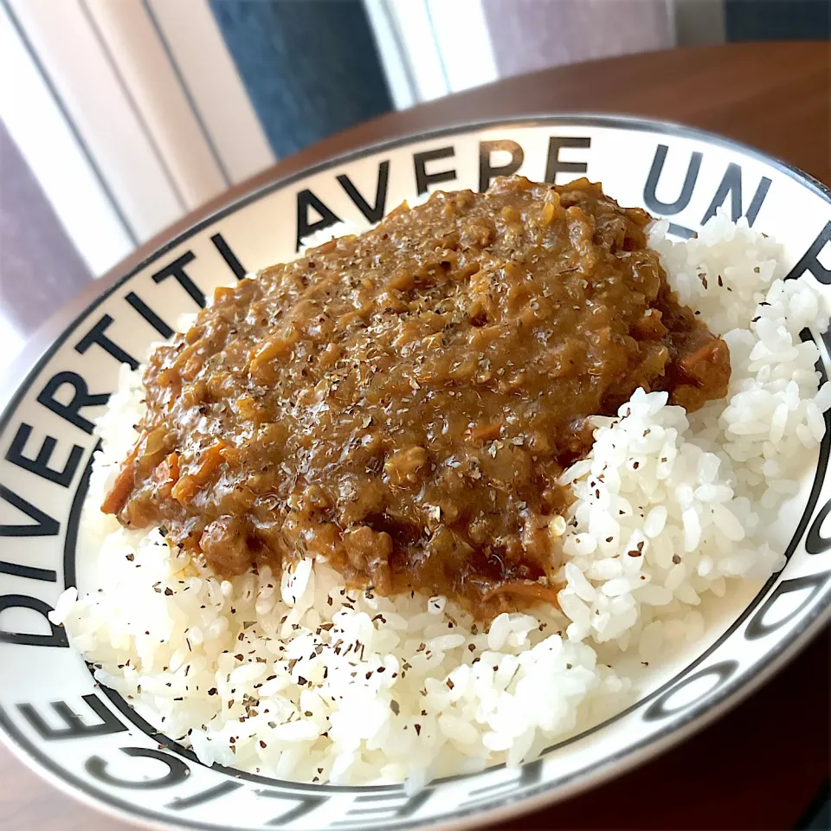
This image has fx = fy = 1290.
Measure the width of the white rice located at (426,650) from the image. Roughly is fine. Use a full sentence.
The physical width of the white rice located at (426,650) comes out to 164 millimetres.

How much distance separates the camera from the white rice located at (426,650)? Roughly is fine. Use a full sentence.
The estimated depth of the white rice located at (426,650) from the camera is 286 millimetres.

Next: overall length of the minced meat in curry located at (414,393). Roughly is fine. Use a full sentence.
Tip to tip, the minced meat in curry located at (414,393) measures about 141 millimetres.

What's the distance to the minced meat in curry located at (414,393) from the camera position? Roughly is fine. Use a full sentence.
Along the camera's viewing axis, the minced meat in curry located at (414,393) is 295 millimetres out.

